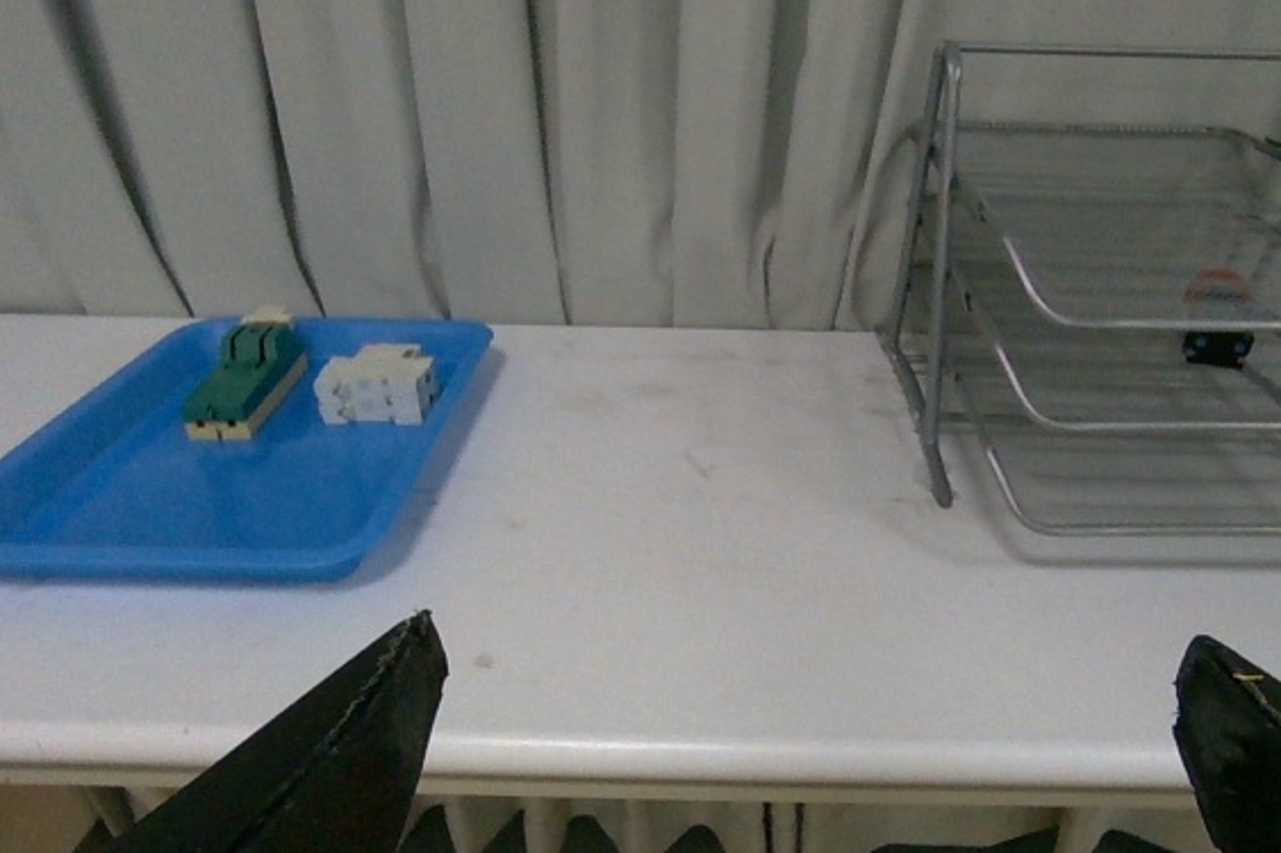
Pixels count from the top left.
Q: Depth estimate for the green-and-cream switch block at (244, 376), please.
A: I'd estimate 26 inches.
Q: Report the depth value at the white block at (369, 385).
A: 25 inches from the camera.
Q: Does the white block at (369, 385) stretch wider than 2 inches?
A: Yes.
